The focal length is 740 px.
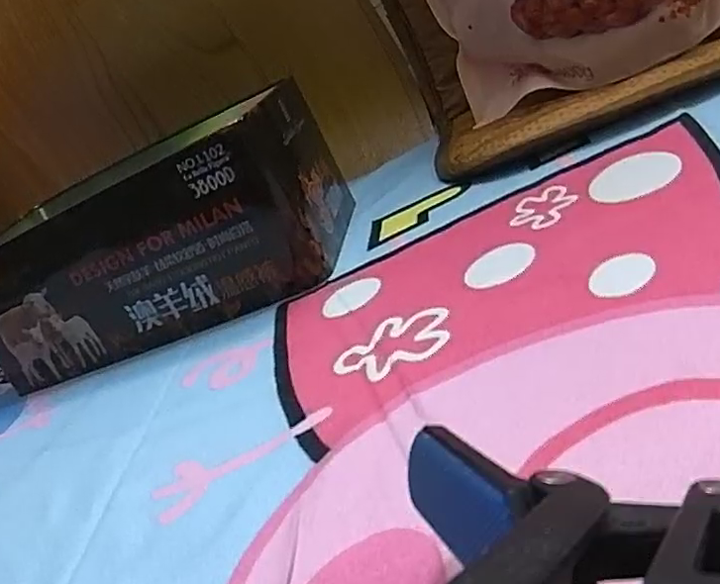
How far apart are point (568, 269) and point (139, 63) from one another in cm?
35.8

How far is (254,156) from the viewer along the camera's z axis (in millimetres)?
309

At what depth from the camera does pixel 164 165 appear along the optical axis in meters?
0.31

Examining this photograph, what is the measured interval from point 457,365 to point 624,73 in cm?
21.9

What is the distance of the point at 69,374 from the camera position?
36.8 centimetres

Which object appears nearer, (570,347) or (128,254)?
(570,347)

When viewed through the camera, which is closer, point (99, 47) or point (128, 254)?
point (128, 254)

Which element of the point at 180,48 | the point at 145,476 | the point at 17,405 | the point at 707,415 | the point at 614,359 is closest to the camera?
the point at 707,415

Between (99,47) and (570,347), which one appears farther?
(99,47)

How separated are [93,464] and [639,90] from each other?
0.925ft

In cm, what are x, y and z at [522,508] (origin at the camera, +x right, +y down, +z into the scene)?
(2.4, 3.1, 10.3)

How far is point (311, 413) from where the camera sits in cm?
23.8

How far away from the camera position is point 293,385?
0.26m

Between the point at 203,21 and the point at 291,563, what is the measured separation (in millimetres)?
386

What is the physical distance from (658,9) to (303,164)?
0.659 feet

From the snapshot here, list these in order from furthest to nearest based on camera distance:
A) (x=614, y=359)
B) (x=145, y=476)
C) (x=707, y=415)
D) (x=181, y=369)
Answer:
(x=181, y=369) → (x=145, y=476) → (x=614, y=359) → (x=707, y=415)

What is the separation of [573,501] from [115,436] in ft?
0.75

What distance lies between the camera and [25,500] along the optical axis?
265 mm

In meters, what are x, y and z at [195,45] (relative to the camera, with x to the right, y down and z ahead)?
(-0.106, -0.167, 0.471)

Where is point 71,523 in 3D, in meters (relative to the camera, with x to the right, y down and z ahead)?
(-0.098, 0.083, 0.237)

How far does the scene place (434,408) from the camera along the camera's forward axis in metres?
0.21

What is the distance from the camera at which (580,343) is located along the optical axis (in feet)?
0.66

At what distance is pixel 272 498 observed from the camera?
0.21 m
